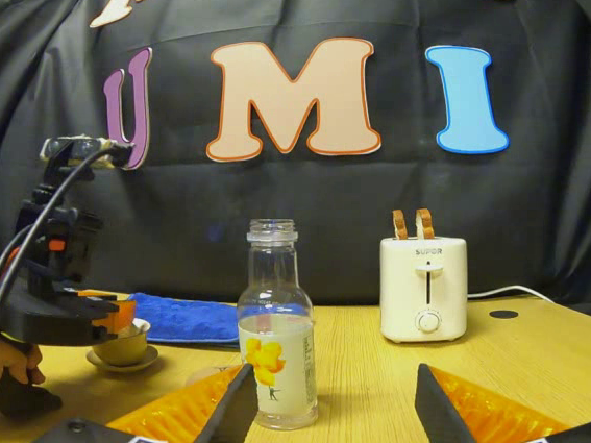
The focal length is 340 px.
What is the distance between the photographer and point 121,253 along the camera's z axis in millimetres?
792

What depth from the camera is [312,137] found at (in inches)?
26.51

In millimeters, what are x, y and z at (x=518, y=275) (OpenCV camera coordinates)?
(482, 136, 602)

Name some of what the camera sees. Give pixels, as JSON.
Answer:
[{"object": "water bottle", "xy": [277, 325]}]

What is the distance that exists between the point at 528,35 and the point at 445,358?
877 mm

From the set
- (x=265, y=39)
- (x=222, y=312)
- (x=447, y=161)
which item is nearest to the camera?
(x=222, y=312)

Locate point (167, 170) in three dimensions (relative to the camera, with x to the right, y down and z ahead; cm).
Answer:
(-30.7, -13.5, 74.3)

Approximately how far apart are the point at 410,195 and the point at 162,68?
28.24 inches

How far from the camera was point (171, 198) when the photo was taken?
29.34 inches

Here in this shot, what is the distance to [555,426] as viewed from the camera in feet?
0.212

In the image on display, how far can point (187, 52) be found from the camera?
73.1cm

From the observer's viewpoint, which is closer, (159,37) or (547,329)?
(547,329)

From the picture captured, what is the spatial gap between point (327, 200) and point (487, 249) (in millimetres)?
360

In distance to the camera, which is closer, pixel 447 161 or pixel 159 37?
pixel 447 161

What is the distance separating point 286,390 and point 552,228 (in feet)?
2.222

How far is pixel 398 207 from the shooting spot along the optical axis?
655 millimetres

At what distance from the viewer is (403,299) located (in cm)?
43.7

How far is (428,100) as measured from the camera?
0.634 m
